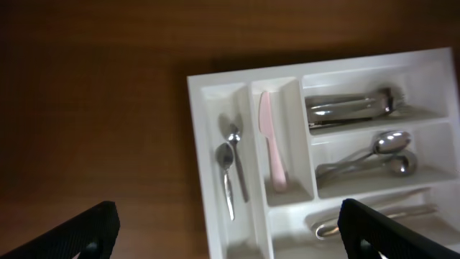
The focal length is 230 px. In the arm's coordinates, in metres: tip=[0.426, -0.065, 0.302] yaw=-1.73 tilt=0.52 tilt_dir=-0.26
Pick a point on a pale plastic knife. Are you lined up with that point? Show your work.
Pale plastic knife: pixel (266, 121)
Spot straight below the gripper: (220, 161)
Error right in the picture ≈ 0.080 m
Error up in the picture ≈ 0.070 m
Picture right, in the arm's axes = (cos(yaw), sin(yaw)) = (cos(-1.73), sin(-1.73)) = (-0.159, -0.987)
Picture up, in the arm's axes = (-sin(yaw), cos(yaw)) = (0.987, -0.159)
Move = error right * picture right + error up * picture up = 0.080 * (-0.159, -0.987) + 0.070 * (0.987, -0.159) = (0.056, -0.090) m
New position = tip + move = (0.426, -0.065) + (0.056, -0.090) = (0.482, -0.155) m
Length of the move = sqrt(0.056^2 + (-0.090)^2) = 0.106 m
Lined up (within 0.02 m)? 0.106 >= 0.02, so no
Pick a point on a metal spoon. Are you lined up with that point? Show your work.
Metal spoon: pixel (392, 141)
Spot straight below the gripper: (220, 161)
Error right in the picture ≈ 0.295 m
Error up in the picture ≈ 0.036 m
Picture right, in the arm's axes = (cos(yaw), sin(yaw)) = (cos(-1.73), sin(-1.73)) = (-0.159, -0.987)
Picture up, in the arm's axes = (-sin(yaw), cos(yaw)) = (0.987, -0.159)
Move = error right * picture right + error up * picture up = 0.295 * (-0.159, -0.987) + 0.036 * (0.987, -0.159) = (-0.011, -0.297) m
New position = tip + move = (0.426, -0.065) + (-0.011, -0.297) = (0.415, -0.362) m
Length of the move = sqrt((-0.011)^2 + (-0.297)^2) = 0.297 m
Lined up (within 0.02 m)? 0.297 >= 0.02, so no
